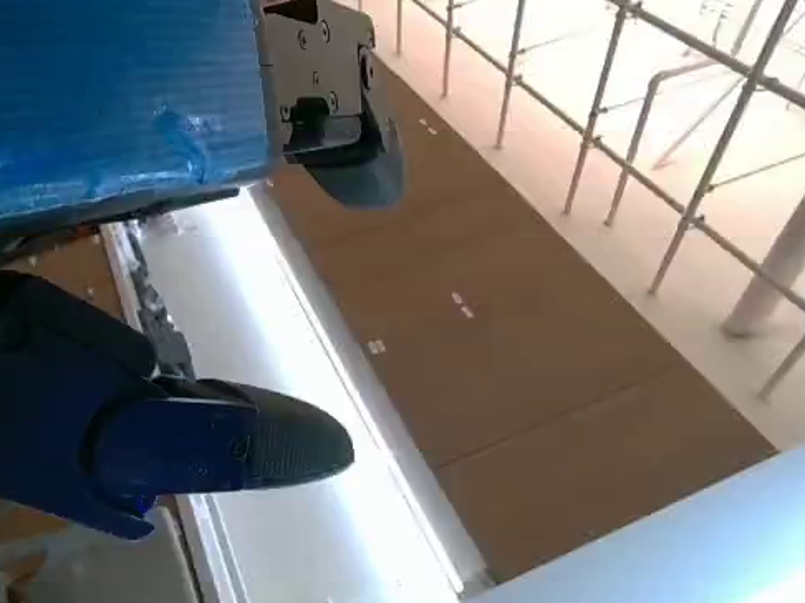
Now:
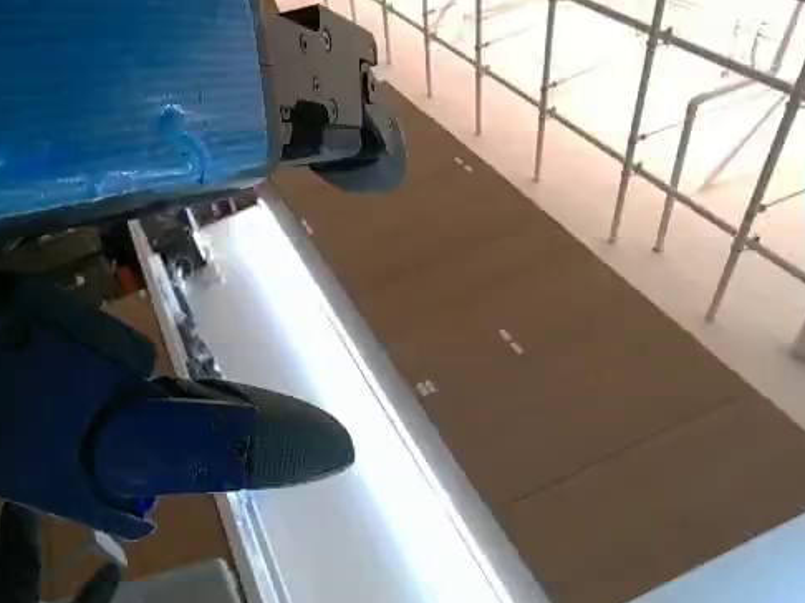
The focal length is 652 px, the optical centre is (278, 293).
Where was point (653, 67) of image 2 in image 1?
[620, 40]
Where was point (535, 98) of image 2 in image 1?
[503, 64]
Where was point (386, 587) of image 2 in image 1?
[327, 538]
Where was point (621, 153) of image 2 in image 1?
[582, 125]
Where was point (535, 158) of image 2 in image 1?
[499, 125]
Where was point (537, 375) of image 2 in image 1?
[485, 339]
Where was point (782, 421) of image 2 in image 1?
[710, 393]
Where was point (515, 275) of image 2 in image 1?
[471, 241]
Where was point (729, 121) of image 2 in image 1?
[688, 100]
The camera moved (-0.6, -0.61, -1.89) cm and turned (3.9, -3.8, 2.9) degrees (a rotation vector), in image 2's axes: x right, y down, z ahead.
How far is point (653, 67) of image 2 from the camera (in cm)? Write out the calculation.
In image 1: (620, 40)
Lens distortion: small
With the camera's turn undone = (620, 40) rotated by (-3.9, 3.8, -2.9) degrees = (655, 63)
Parallax in y = 63 - 67 = -4 px, too small to triangulate
Estimated depth ~ 259.6 cm
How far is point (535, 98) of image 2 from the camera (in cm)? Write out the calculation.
In image 1: (503, 64)
Lens distortion: small
With the camera's turn undone = (503, 64) rotated by (-3.9, 3.8, -2.9) degrees = (536, 96)
Parallax in y = 96 - 98 = -2 px, too small to triangulate
Estimated depth ~ 322.4 cm
